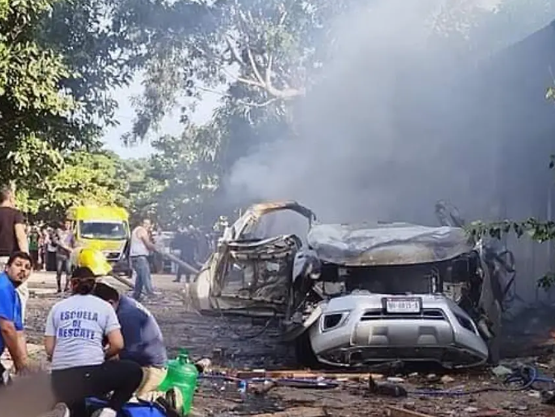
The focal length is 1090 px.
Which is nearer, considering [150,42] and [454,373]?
[454,373]

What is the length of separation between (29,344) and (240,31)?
1774 centimetres

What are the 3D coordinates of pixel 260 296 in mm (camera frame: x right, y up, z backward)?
(-200, -1042, -12793)

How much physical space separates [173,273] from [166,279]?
4.10 m

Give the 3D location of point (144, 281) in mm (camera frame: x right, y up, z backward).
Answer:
(-2500, -1370, -20507)

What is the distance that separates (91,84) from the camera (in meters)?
21.8

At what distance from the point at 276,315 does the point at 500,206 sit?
9.39 m

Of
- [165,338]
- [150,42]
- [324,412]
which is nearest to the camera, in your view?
[324,412]

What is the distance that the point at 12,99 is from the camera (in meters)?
19.7

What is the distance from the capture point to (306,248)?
1163 cm

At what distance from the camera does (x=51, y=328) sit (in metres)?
7.01

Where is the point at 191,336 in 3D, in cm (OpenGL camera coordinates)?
(-116, -174, -1470)

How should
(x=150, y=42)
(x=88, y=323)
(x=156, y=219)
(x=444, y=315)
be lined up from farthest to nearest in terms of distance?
1. (x=156, y=219)
2. (x=150, y=42)
3. (x=444, y=315)
4. (x=88, y=323)

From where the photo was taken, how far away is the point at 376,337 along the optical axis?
1022 cm

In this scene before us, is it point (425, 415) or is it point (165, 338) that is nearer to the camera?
point (425, 415)

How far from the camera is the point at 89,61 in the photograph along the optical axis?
21.7m

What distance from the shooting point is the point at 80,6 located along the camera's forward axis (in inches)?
869

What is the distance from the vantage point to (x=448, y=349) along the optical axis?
33.8 feet

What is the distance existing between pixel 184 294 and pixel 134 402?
1252 cm

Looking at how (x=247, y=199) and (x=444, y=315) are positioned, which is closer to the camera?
(x=444, y=315)

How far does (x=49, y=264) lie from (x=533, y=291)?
72.7 feet

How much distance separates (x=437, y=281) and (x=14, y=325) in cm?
523

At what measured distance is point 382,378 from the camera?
10.5 metres
